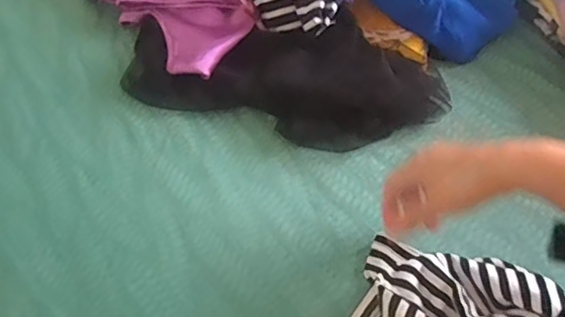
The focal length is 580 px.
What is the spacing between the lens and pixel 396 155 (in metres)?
0.636

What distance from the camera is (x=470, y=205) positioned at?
46.9 centimetres

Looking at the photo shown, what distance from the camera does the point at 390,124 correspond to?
0.640 m

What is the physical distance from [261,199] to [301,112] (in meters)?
0.109

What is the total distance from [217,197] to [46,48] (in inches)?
13.08

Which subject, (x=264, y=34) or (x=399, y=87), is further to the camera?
(x=264, y=34)

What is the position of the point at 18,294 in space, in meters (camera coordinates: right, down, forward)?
(-0.248, 0.127, 0.549)

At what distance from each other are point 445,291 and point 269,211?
0.184 metres

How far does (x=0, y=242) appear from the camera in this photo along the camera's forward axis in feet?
1.891

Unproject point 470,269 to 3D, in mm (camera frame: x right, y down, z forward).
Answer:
(169, 98, 524)

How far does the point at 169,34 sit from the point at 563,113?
1.554ft

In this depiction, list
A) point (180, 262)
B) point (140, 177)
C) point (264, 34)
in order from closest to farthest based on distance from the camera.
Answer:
1. point (180, 262)
2. point (140, 177)
3. point (264, 34)

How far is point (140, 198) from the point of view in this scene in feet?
1.950

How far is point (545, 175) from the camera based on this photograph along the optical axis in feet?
1.401

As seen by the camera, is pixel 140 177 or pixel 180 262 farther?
pixel 140 177

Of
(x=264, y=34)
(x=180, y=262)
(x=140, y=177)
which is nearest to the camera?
(x=180, y=262)

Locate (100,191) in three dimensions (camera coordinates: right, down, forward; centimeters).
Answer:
(-18.9, 3.3, 60.1)

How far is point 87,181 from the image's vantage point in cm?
60.9

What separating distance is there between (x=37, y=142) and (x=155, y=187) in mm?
154

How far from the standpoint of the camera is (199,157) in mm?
626

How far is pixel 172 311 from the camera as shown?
52.9 cm

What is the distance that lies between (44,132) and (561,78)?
626mm

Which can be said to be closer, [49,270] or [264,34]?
[49,270]
